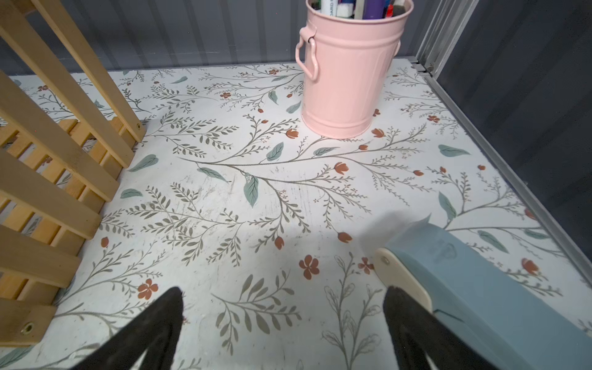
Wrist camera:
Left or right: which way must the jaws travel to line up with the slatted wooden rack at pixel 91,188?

left

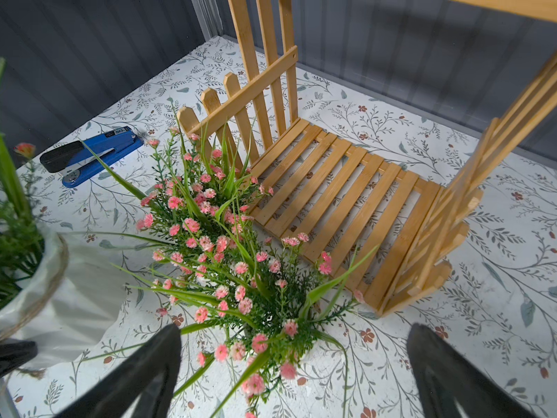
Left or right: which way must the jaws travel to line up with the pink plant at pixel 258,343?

left

